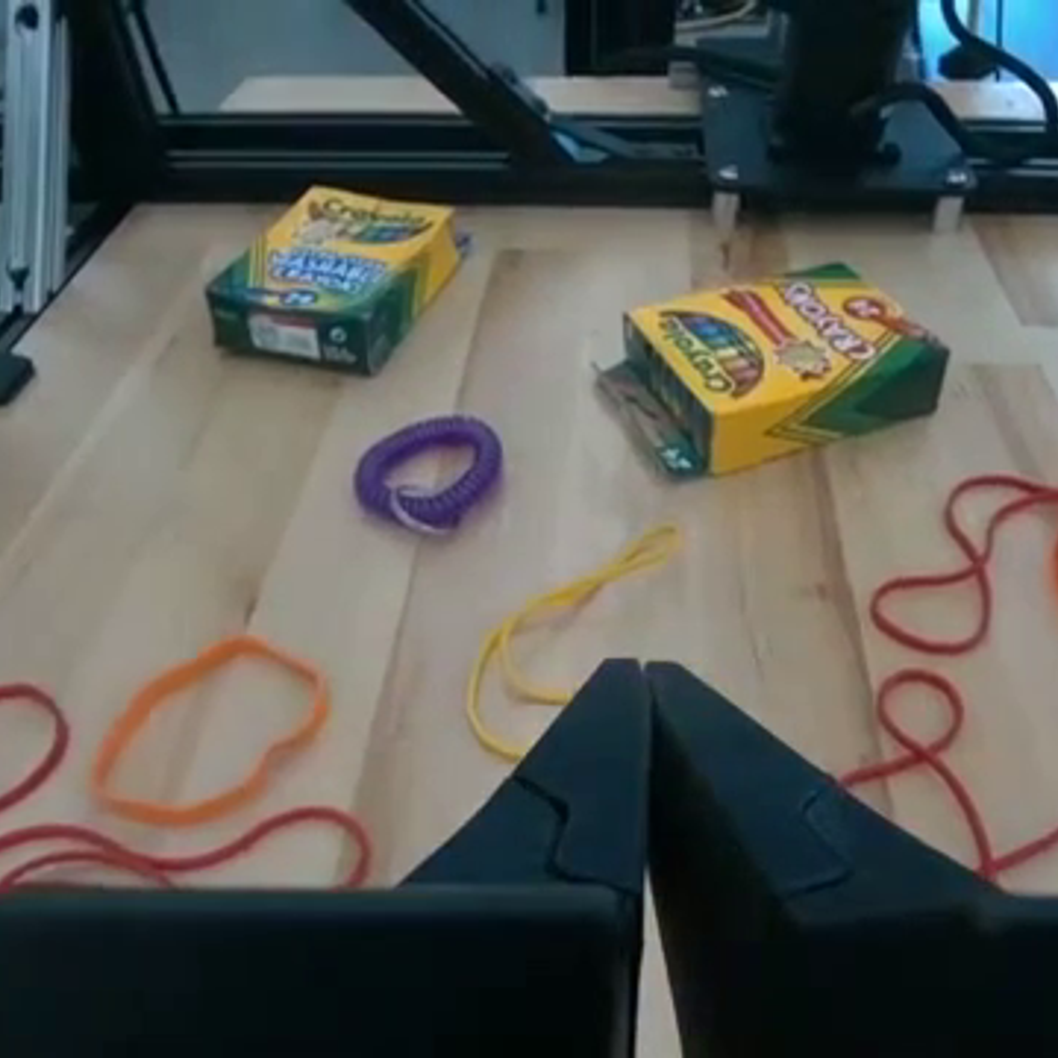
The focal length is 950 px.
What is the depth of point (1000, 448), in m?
0.343
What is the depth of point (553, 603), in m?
0.294
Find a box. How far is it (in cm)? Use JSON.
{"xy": [321, 295], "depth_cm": 38.3}
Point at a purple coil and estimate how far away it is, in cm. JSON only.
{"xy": [427, 512], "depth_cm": 31.7}
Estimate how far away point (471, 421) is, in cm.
34.8
